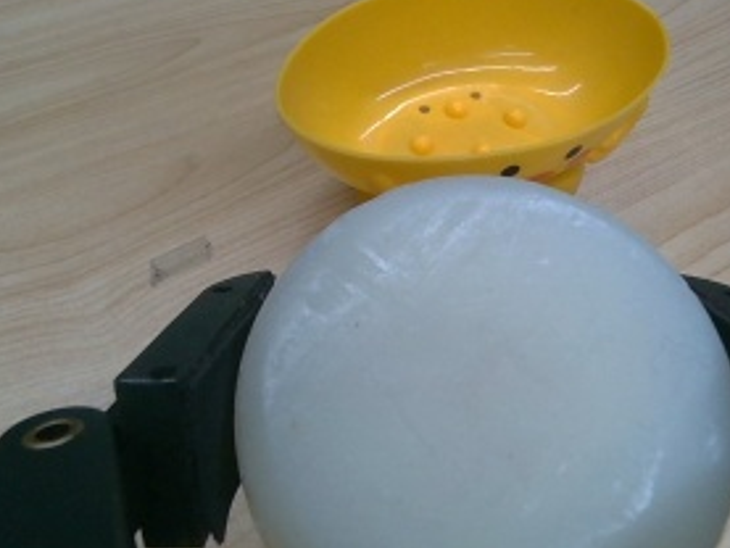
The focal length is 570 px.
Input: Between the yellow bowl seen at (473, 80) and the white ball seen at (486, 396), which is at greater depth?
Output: The yellow bowl.
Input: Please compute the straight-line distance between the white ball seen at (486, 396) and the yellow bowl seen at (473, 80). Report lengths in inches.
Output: 6.4 inches.
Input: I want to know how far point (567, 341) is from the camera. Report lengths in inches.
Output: 2.7 inches.
